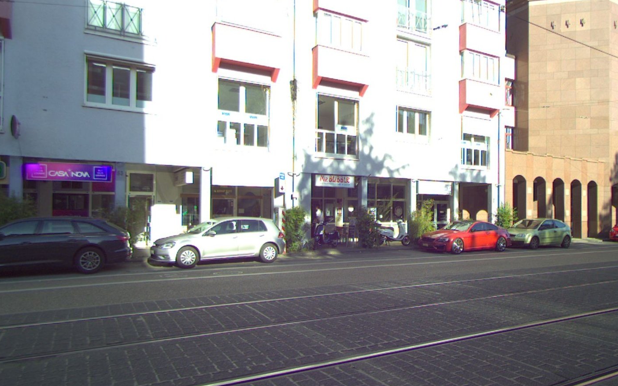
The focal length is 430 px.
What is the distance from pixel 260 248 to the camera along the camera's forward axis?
46.4 ft

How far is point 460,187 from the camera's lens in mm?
25827

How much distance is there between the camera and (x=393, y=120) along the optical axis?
65.5ft

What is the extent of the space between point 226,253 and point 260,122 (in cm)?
578

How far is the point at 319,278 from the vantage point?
10.2 metres

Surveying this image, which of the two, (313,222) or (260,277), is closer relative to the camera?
(260,277)

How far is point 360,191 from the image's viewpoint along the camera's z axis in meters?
19.1

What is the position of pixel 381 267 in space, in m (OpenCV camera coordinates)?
(2.12, 2.09, 12.51)

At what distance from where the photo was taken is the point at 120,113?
1474 cm

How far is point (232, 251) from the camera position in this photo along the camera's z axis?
13.7 metres

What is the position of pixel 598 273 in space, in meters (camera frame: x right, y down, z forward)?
(6.99, 1.85, 10.05)

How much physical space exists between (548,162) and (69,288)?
25214 millimetres

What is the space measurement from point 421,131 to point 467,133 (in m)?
5.44

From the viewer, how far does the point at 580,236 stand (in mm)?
26513

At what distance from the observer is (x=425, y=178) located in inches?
827

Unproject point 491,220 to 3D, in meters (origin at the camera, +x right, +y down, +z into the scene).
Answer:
(9.88, 1.40, 22.87)

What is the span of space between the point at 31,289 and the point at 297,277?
560 cm

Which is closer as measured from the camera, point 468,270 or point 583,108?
point 468,270

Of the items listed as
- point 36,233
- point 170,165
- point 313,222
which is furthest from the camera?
point 313,222

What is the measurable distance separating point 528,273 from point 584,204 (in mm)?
22386

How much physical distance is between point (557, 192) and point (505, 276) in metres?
19.8

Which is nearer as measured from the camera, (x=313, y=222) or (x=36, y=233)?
(x=36, y=233)

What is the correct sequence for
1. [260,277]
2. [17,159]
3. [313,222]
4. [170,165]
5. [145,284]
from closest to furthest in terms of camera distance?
[145,284], [260,277], [17,159], [170,165], [313,222]
